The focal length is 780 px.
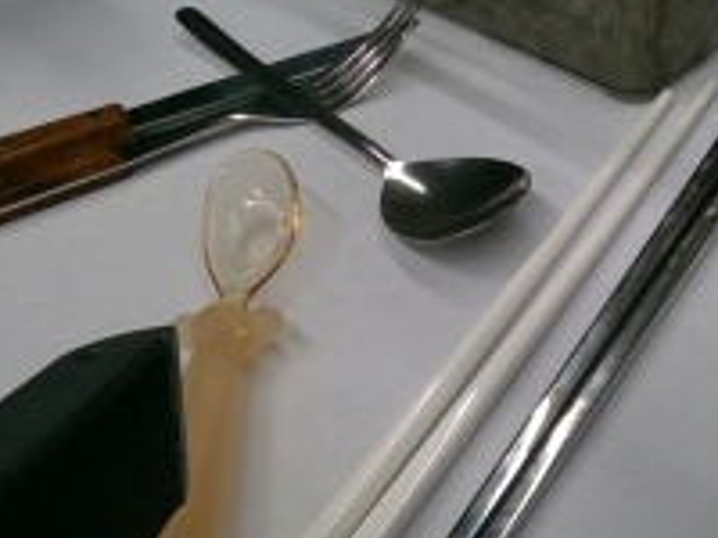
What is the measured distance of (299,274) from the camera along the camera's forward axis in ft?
0.682

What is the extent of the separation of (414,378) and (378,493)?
0.095 ft

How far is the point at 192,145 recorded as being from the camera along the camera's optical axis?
0.853ft

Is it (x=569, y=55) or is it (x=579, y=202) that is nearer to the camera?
(x=579, y=202)

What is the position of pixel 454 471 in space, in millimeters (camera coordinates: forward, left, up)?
(158, -20, -42)

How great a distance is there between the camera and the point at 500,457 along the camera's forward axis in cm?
15.8

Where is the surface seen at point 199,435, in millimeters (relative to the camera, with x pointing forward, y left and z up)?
(165, 32, -35)

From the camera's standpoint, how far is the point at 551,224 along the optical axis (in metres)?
0.202

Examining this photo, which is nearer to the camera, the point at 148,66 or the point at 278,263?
the point at 278,263

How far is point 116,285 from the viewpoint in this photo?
0.219m

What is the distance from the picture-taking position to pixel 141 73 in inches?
11.82

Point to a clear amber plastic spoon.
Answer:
(238,234)

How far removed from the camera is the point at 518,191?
0.191m

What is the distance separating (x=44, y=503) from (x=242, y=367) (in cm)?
11.7

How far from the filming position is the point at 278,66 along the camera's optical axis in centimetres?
27.8

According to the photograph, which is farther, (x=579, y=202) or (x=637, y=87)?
(x=637, y=87)

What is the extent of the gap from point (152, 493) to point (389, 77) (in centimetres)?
20.5

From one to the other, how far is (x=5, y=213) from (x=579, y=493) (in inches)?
7.32
